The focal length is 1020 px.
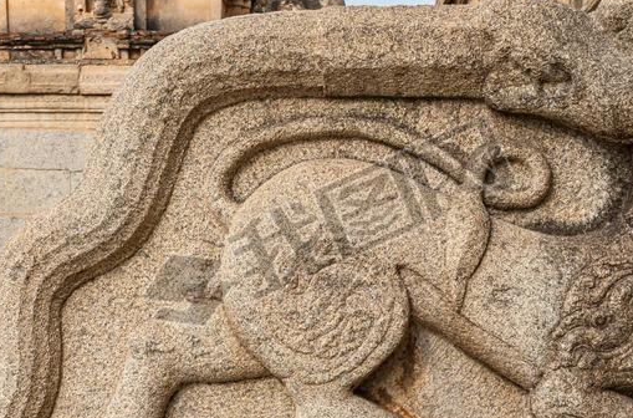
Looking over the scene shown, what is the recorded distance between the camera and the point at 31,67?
23.6ft

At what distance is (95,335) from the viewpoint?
9.02ft

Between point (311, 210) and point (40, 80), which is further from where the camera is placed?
point (40, 80)

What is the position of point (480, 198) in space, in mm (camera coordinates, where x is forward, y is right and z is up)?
(2739, 442, 28)

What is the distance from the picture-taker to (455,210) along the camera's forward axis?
106 inches

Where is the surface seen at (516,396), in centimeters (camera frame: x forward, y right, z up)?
(276, 54, -51)

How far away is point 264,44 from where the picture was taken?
8.83ft

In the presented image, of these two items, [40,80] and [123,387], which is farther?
[40,80]

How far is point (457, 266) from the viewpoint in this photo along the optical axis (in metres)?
2.65

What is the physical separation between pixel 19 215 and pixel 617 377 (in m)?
5.07

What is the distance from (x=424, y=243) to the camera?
2.68 m

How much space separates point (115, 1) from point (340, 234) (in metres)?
14.0

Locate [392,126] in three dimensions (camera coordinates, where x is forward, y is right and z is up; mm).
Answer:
(2768, 206, 224)

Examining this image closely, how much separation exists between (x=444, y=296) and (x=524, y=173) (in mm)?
421

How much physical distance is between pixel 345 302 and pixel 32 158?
15.8ft

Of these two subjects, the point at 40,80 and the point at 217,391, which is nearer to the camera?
the point at 217,391

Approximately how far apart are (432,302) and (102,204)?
0.90 m

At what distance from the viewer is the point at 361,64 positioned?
2688 millimetres

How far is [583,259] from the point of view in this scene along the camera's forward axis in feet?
8.83

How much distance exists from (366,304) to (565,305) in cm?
53

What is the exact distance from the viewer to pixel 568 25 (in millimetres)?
2746
